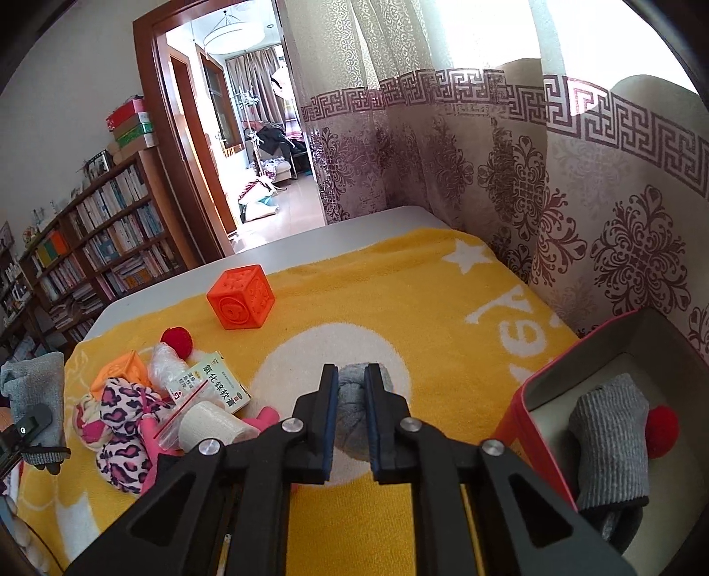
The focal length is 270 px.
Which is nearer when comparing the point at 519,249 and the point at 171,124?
the point at 519,249

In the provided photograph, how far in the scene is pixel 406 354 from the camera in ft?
0.723

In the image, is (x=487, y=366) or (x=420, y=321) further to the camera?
(x=420, y=321)

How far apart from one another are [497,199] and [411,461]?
14.44 inches

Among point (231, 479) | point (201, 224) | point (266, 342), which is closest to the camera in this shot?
point (231, 479)

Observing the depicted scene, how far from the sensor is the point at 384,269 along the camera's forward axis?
1.062ft

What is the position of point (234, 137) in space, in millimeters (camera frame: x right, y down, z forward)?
(-1785, -2572, 3381)

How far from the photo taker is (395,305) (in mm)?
272

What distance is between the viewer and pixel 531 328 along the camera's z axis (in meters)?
0.205

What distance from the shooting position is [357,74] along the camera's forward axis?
374 millimetres

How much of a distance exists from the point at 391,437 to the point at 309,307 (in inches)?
9.21

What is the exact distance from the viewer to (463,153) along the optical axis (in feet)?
1.003

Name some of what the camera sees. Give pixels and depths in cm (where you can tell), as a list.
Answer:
- rolled grey sock ball (354,412): 11.2 cm
- orange cube (241,301): 27.4 cm
- red pompom (662,430)
- red container (536,398): 13.6 cm

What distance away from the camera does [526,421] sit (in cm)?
9.5

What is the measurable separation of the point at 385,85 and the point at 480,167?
0.214 metres

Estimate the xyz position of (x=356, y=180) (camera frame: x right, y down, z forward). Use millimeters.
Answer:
(14, -235, 486)

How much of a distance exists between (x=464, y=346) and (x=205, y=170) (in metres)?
2.709

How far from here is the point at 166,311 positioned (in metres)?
0.367
